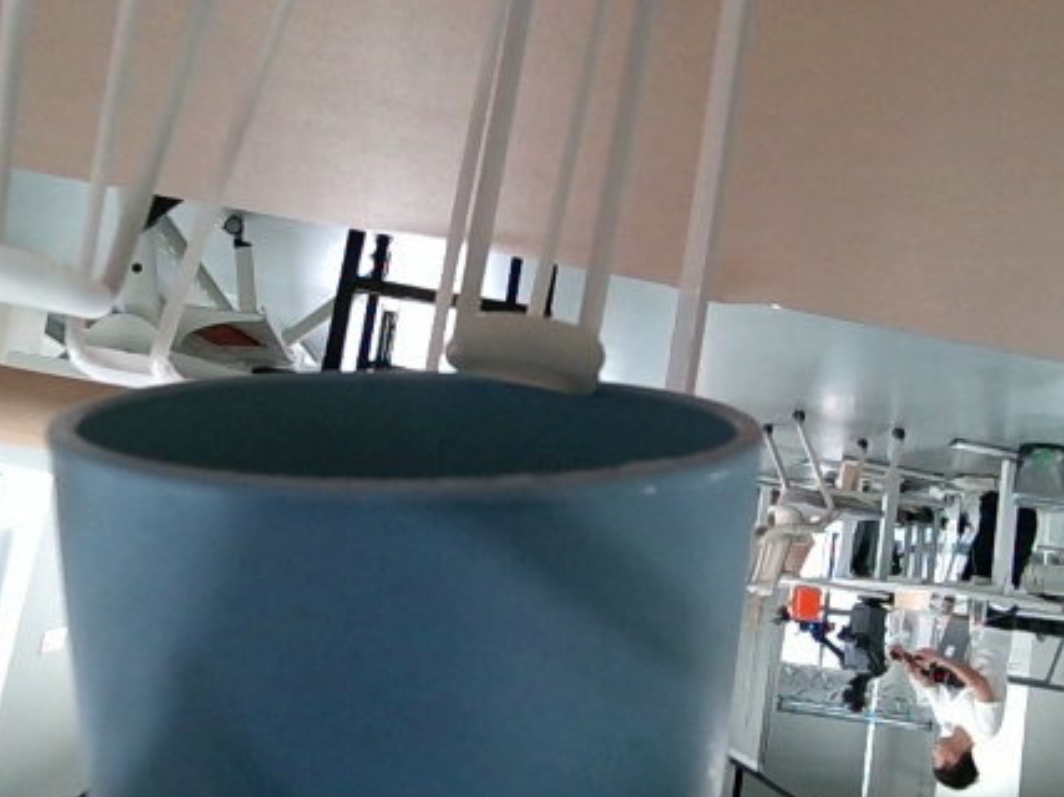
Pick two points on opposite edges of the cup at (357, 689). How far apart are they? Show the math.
Physical span ~ 6.6 cm
Endpoints: (76, 689), (733, 689)
Span in pixels = 733 - 76 = 657 px
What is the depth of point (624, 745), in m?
0.089
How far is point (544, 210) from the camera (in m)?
0.471
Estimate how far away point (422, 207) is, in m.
0.496
